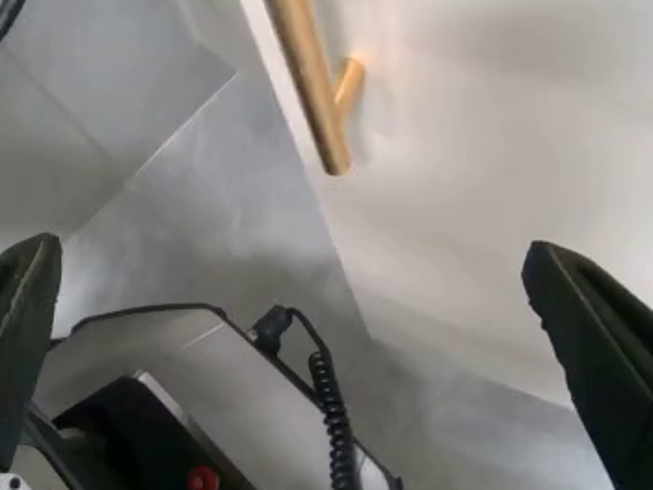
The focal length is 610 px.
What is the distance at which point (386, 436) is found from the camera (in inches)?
30.12

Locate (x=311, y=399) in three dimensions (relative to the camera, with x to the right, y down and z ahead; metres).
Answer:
(-0.015, 0.142, 0.559)

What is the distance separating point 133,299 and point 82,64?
1.115ft

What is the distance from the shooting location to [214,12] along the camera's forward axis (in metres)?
0.88

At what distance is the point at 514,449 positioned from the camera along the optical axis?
28.98 inches

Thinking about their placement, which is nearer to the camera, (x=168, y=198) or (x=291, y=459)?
(x=291, y=459)

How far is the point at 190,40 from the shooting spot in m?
0.88

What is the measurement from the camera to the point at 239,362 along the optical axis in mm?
581

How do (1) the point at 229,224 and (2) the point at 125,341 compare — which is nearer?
(2) the point at 125,341

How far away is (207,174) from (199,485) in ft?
1.70

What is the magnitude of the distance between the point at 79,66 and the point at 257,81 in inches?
11.80

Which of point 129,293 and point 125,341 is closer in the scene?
point 125,341

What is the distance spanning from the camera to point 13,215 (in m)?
0.84

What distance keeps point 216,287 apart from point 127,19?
381mm

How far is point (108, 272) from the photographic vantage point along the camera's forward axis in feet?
2.99

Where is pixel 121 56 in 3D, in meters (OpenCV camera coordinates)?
(-0.280, -0.256, 0.810)

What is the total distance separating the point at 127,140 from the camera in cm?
90.9
